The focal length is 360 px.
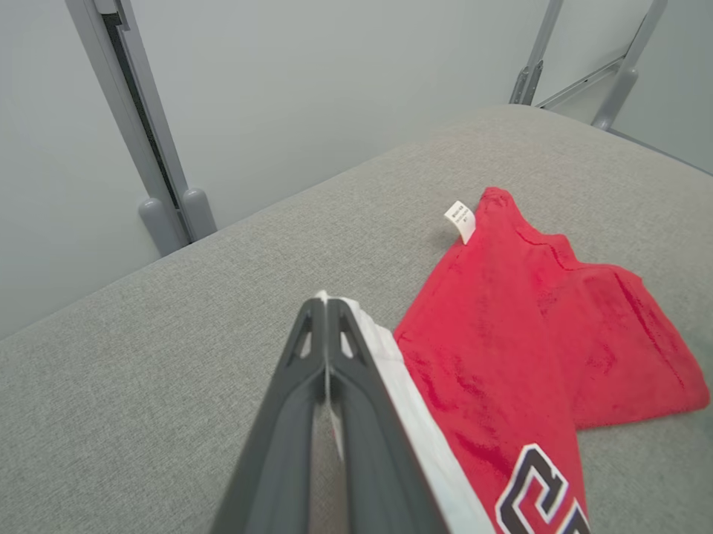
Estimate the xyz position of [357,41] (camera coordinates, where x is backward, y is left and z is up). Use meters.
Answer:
(-0.619, -0.001, 0.381)

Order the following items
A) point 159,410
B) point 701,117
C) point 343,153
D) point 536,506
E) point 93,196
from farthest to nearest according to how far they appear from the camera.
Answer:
point 701,117 → point 343,153 → point 93,196 → point 159,410 → point 536,506

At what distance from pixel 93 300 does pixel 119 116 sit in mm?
300

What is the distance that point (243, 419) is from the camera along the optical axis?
0.203 metres

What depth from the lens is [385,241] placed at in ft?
1.045

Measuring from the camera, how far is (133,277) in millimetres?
298

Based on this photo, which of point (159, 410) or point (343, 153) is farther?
point (343, 153)

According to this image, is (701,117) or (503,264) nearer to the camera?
(503,264)

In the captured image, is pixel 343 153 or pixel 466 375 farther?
pixel 343 153

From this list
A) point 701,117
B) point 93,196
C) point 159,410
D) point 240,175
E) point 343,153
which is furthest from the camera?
point 701,117

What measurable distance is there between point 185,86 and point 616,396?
0.563 meters

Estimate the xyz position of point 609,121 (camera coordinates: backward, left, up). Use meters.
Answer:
(-1.120, -0.758, 0.438)

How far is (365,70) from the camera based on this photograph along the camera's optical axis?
2.191 feet

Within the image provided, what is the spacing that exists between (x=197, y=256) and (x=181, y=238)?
0.333 metres

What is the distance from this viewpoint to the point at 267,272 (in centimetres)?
29.0

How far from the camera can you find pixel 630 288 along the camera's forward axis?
0.824 feet

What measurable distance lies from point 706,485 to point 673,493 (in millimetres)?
26

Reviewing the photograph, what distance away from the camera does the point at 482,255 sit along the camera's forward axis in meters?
0.286

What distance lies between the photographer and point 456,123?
0.516 meters

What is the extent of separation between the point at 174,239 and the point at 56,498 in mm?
478

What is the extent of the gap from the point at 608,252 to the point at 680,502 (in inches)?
7.92

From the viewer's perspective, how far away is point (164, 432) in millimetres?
195

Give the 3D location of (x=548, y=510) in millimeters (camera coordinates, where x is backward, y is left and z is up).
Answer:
(-161, -88, -112)
